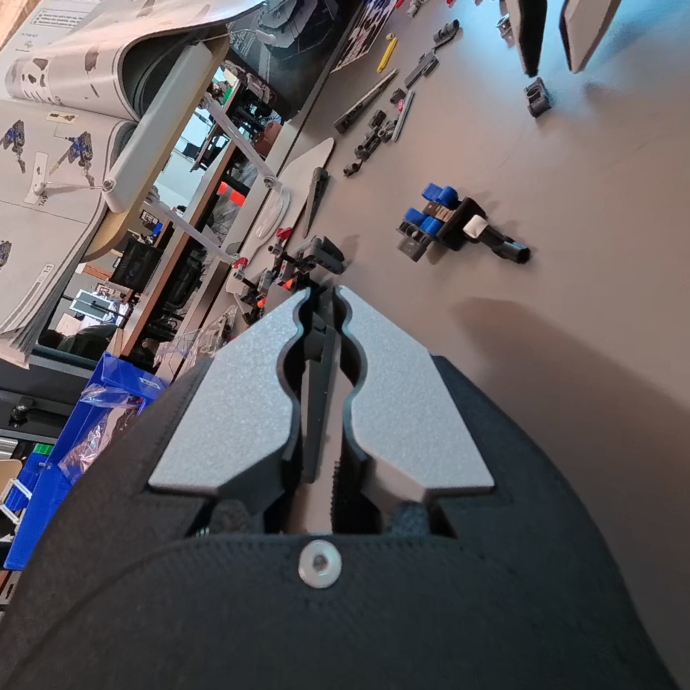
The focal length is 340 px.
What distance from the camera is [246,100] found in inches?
152.21

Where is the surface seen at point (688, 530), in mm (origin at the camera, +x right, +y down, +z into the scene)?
(84, 45, 94)

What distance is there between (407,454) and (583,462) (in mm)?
76

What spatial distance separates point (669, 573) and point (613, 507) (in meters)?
0.016

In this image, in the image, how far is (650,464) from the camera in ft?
0.338

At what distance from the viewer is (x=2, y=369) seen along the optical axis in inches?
24.01

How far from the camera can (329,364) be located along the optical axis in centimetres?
23.3

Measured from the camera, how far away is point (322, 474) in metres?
0.200

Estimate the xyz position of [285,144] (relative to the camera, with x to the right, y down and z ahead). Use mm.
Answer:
(-119, -388, 630)

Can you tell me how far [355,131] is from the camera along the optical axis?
1.222 feet

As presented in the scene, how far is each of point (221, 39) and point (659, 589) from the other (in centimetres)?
53.6

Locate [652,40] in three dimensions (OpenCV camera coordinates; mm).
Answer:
(131, -131, 149)

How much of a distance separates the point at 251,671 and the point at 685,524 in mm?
109

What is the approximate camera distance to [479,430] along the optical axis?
3.03 inches

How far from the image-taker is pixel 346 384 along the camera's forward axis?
21.5cm

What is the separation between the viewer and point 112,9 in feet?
1.267

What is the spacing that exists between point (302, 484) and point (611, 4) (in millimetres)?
269

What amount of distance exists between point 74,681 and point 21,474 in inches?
92.39
